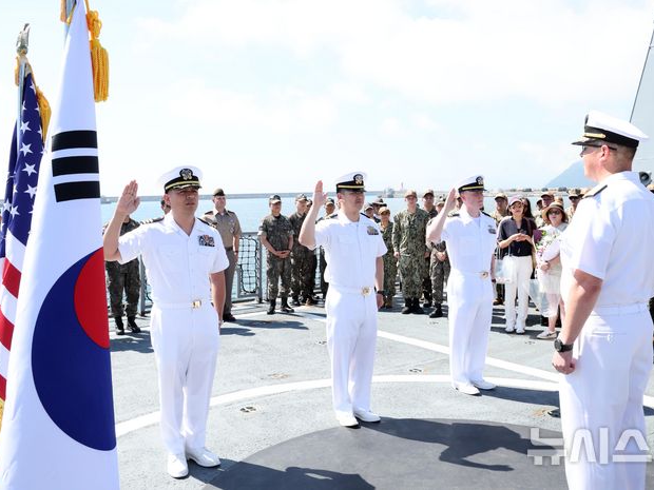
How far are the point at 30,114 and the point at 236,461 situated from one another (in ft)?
8.50

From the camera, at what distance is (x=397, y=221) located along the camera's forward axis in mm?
9694

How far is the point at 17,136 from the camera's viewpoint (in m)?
2.84

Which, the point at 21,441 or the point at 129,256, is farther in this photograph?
the point at 129,256

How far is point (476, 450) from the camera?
4.09 metres

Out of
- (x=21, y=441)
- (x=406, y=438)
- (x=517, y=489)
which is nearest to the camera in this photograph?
(x=21, y=441)

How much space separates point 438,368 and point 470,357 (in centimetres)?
65

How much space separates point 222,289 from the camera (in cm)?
427

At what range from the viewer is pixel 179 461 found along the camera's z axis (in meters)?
3.84

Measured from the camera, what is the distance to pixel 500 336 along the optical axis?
777 cm

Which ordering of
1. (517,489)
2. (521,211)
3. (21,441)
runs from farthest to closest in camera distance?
(521,211), (517,489), (21,441)

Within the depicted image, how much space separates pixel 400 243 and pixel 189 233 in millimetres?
6176

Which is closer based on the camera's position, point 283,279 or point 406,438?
point 406,438

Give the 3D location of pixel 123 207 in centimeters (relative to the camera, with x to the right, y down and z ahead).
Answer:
(-111, -21, 316)

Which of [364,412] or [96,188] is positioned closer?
[96,188]

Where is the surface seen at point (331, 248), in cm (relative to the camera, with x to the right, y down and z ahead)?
(4, 3, 471)

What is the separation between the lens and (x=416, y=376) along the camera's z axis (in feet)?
19.4

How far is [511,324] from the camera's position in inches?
315

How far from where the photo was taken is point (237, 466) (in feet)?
12.9

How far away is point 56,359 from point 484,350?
436 cm

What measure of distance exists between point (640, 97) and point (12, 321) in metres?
11.8

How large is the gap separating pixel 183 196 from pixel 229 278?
17.6 feet

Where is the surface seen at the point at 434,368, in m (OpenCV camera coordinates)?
(1.16, 1.33, 6.20)
